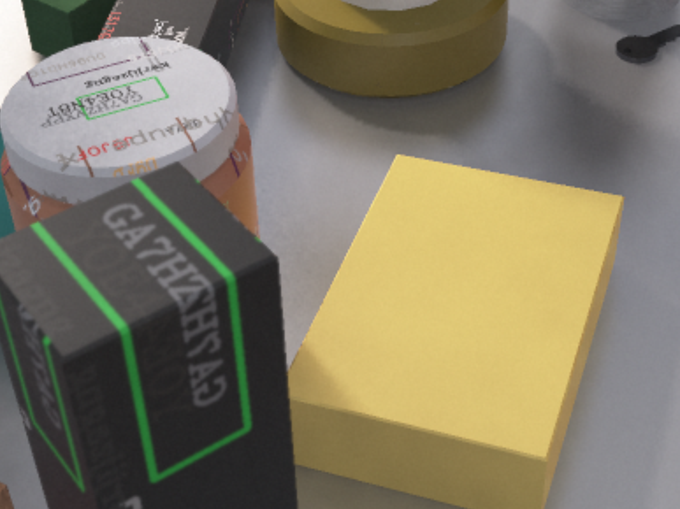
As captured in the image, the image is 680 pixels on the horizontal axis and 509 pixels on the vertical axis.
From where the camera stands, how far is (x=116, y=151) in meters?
0.378

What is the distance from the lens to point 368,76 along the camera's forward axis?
0.604 m

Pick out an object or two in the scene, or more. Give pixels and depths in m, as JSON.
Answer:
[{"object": "block", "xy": [67, 9], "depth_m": 0.619}, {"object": "box", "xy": [167, 471], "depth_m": 0.266}]

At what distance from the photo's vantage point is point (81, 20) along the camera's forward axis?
62.6 cm

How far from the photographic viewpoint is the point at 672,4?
0.663 metres

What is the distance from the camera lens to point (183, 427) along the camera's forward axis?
262 mm
